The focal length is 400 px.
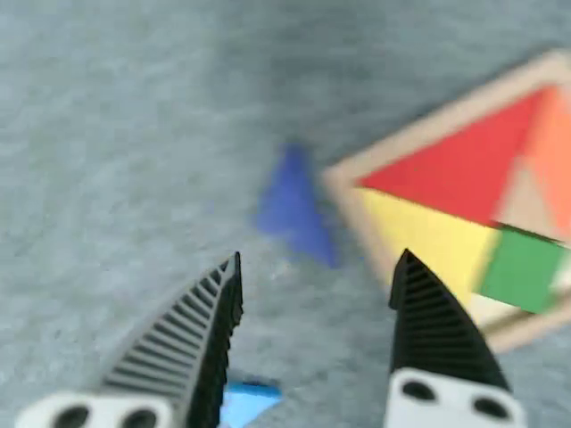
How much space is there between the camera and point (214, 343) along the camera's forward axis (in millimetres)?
94

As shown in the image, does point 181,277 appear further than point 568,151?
Yes

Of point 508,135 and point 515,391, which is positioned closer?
point 508,135

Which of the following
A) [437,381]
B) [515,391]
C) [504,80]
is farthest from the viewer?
[515,391]

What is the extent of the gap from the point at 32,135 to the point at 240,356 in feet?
0.51

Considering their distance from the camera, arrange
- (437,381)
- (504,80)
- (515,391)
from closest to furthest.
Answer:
1. (437,381)
2. (504,80)
3. (515,391)

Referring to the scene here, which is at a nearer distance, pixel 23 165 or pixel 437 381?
pixel 437 381

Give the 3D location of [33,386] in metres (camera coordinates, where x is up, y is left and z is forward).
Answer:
(-0.103, 0.141, 0.236)

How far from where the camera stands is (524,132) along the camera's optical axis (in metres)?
0.18

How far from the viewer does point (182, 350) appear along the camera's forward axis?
0.09m

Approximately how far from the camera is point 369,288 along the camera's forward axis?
21.2cm

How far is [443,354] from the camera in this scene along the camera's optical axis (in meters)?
0.08

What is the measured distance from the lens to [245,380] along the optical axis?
0.22 meters

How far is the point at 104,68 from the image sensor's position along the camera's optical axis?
7.54 inches

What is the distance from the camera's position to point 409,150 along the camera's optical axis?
0.602 ft

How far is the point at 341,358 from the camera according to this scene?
0.22 metres

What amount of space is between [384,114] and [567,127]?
0.251 ft

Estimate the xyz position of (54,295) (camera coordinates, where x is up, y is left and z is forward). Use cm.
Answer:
(-4.7, 12.1, 22.2)

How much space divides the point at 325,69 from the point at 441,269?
0.11 meters

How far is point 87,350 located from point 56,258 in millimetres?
55

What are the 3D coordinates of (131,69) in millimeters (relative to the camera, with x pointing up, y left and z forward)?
(66, 68, 190)

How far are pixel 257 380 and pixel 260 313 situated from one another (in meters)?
0.04

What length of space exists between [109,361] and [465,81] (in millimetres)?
180
